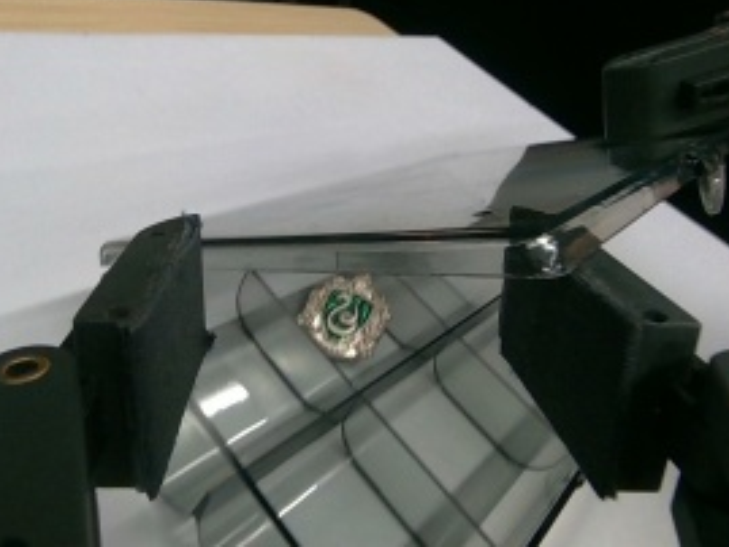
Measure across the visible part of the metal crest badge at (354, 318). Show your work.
Actual size ≈ 3.3 cm
Opposite edges: (309, 295), (381, 332)
Apparent size = √((381 - 309)² + (332 - 295)²) = 81 px
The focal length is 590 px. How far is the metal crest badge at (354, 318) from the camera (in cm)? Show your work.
Depth = focal length × actual size / apparent size = 590 × 3.3 / 81 = 24.0 cm
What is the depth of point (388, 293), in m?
0.264
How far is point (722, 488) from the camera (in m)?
0.061
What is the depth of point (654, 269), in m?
0.407
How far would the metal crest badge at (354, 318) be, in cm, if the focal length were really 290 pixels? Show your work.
Depth = focal length × actual size / apparent size = 290 × 3.3 / 81 = 11.8 cm
